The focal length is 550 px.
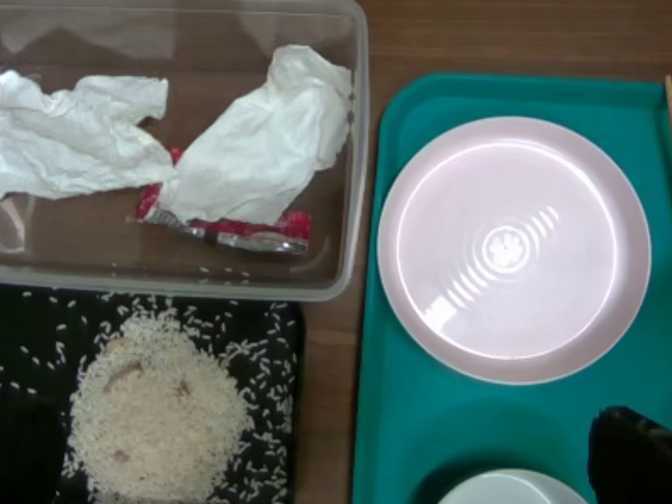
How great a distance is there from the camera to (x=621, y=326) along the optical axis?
37.9cm

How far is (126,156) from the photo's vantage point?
40.3cm

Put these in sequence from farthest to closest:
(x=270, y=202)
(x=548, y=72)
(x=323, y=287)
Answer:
(x=548, y=72) > (x=270, y=202) > (x=323, y=287)

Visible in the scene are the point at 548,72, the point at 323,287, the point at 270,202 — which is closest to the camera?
the point at 323,287

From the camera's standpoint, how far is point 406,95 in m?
0.41

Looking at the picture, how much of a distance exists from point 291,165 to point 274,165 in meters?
0.01

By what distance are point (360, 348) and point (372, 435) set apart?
0.06m

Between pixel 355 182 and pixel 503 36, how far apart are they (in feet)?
0.66

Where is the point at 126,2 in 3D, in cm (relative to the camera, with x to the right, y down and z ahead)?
(-13.3, -15.8, 34.0)

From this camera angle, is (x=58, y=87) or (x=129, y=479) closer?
(x=129, y=479)

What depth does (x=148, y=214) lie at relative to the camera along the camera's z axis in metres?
0.40

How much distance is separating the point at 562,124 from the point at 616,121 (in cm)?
4.0

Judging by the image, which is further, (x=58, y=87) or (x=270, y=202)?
(x=58, y=87)

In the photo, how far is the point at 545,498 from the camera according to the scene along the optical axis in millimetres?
378

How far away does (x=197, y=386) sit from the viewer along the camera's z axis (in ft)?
1.34

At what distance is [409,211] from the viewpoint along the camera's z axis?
40.4cm

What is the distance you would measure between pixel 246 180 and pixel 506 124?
0.630 ft

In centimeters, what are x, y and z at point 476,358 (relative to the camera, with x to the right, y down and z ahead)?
(9.8, 7.5, 39.3)

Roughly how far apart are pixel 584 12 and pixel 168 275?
37.9cm

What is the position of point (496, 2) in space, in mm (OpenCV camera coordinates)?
(126, -196, 425)

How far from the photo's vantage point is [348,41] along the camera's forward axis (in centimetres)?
35.1

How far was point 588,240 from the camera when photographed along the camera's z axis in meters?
0.40
